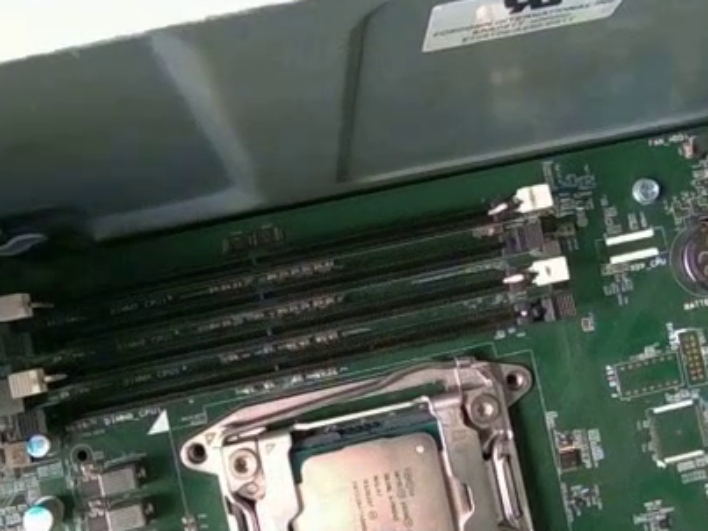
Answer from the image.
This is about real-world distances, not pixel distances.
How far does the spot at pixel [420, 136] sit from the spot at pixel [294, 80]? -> They're about 2.3 inches apart.
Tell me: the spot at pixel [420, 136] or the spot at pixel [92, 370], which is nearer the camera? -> Should be the spot at pixel [420, 136].
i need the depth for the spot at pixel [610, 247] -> Looks like 8.2 inches.
